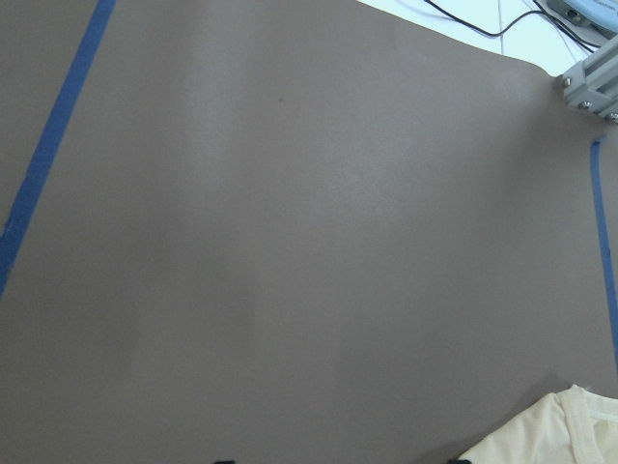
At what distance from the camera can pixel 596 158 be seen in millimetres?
391

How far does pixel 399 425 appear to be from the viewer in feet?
0.831

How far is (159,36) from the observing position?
11.24 inches

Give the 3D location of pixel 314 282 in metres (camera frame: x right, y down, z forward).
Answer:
(0.003, 0.028, 0.265)

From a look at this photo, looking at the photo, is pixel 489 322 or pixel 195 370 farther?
pixel 489 322

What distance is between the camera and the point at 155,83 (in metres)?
0.274

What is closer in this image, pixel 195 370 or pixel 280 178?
pixel 195 370

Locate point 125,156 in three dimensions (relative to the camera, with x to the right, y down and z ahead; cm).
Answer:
(-10.4, -4.4, 25.2)

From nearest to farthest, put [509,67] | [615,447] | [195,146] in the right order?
[195,146]
[615,447]
[509,67]

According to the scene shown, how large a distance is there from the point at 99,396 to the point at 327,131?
20.6 centimetres

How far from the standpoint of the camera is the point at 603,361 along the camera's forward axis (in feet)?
1.044

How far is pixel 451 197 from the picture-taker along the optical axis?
1.055 ft

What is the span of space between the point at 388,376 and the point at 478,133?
0.204m

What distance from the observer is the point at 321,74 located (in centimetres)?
31.9

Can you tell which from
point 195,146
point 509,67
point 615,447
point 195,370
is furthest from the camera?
point 509,67

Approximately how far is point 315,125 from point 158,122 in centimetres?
10.0

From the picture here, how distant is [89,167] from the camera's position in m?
0.244

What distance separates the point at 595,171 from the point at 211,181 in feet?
1.070

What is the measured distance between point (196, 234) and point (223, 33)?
0.145 meters

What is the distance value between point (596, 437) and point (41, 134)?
382 millimetres

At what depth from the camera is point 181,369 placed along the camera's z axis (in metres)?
0.226

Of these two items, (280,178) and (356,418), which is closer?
(356,418)

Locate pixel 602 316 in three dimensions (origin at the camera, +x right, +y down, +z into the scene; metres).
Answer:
(0.217, 0.061, 0.332)
